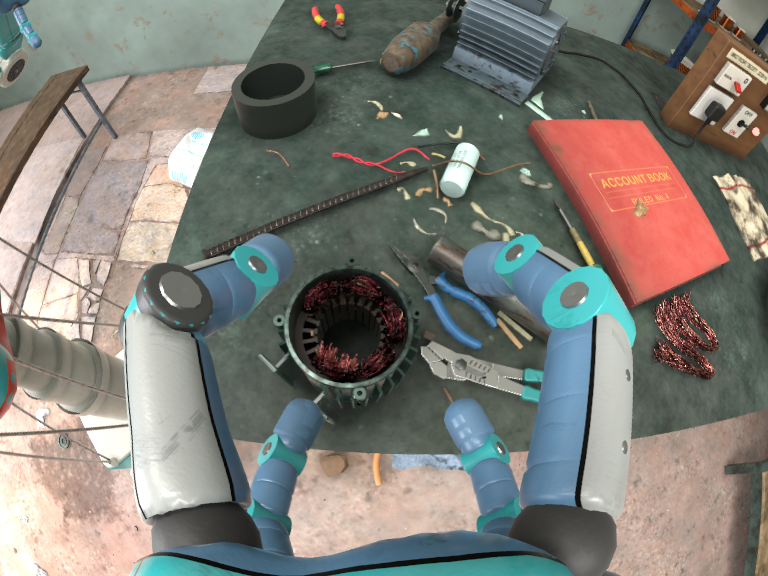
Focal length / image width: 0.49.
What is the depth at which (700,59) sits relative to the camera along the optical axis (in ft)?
1.439

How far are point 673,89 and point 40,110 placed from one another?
7.429 ft

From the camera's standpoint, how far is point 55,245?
1.282 m

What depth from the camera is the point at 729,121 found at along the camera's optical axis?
1.656 ft

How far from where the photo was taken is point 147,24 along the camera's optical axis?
145.5 centimetres

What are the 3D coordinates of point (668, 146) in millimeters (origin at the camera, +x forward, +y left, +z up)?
(551, -557, 277)

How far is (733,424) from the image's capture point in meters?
1.163

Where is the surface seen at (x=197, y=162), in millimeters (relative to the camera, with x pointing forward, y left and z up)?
(1327, 750, 505)

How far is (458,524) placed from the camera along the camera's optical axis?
101.3 cm

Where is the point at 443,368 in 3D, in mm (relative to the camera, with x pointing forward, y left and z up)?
(352, -57, -77)

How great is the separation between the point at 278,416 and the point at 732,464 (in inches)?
77.66

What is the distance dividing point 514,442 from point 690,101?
728mm

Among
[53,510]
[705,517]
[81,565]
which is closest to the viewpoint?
[81,565]

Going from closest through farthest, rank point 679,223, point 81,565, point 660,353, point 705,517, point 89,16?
point 660,353
point 679,223
point 81,565
point 705,517
point 89,16

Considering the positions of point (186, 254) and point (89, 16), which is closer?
point (186, 254)

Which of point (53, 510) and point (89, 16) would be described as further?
point (89, 16)

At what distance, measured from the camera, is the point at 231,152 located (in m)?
0.452

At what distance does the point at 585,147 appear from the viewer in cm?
47.6

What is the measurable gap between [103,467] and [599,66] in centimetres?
189.0

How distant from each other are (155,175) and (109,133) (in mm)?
589

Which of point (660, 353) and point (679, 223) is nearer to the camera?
point (660, 353)

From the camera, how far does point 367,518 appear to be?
100.8 cm

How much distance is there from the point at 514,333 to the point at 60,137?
2.551m
